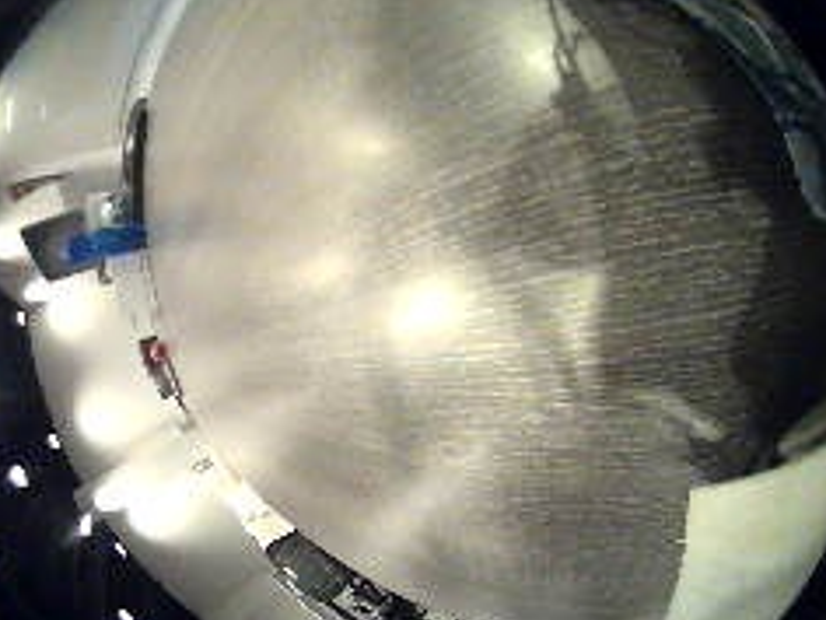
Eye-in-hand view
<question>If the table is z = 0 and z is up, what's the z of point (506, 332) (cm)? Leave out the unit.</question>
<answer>0.0</answer>
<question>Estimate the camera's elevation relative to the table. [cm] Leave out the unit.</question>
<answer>6.5</answer>
